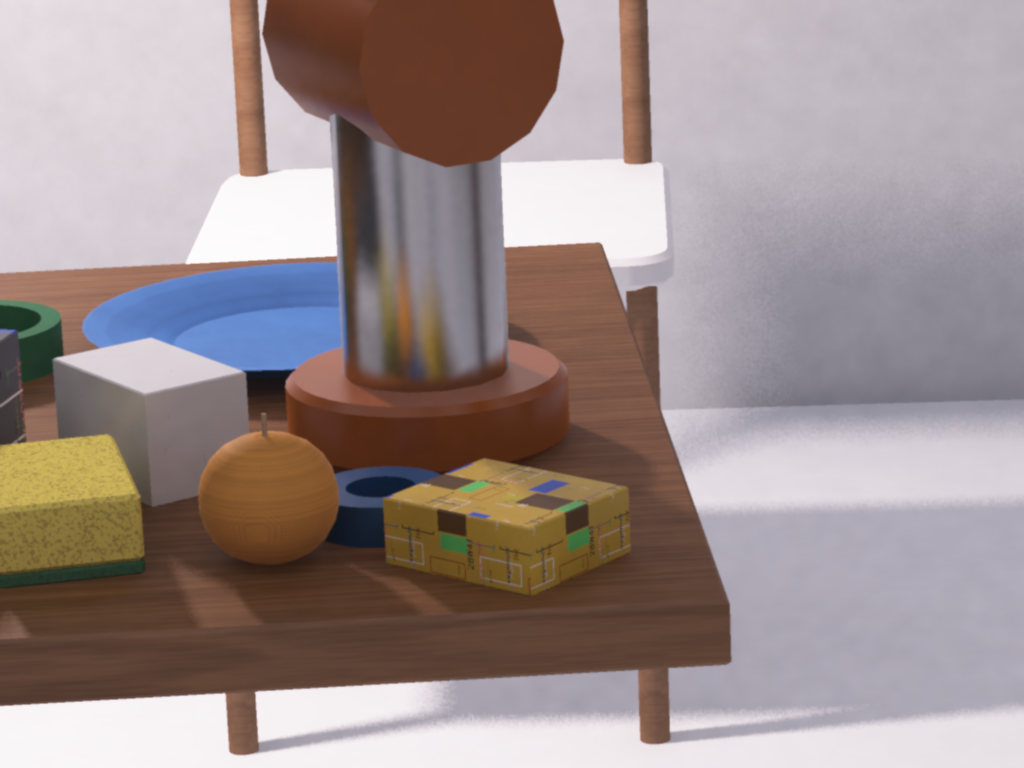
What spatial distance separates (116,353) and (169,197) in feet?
8.578

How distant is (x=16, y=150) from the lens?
435.6 cm

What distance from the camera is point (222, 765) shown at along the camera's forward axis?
3.364 meters

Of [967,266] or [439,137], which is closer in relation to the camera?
[439,137]

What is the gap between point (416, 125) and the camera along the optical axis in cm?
170.0

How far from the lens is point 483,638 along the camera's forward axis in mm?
1557

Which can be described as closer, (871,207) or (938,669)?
(938,669)

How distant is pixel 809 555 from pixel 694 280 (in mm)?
594

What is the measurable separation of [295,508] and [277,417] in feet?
0.842

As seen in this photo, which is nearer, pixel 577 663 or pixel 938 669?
pixel 577 663

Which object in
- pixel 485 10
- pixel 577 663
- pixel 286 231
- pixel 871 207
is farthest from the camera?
pixel 871 207

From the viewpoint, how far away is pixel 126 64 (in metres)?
4.324

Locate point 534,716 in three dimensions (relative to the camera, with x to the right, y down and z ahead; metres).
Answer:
(0.021, 0.312, 3.453)

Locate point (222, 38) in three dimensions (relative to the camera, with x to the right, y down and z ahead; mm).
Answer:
(-340, -405, 4313)

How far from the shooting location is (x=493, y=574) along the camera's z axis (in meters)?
1.582

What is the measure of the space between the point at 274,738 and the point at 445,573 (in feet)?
6.075

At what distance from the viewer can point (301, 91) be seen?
176.3cm

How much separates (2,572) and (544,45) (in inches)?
14.05

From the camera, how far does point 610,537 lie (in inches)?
63.35

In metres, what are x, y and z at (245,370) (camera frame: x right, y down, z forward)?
(-0.138, -0.007, 1.906)

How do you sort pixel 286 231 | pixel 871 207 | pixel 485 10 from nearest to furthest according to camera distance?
pixel 485 10 → pixel 286 231 → pixel 871 207

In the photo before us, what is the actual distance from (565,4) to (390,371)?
2.572 m

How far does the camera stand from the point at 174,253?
4.385 m
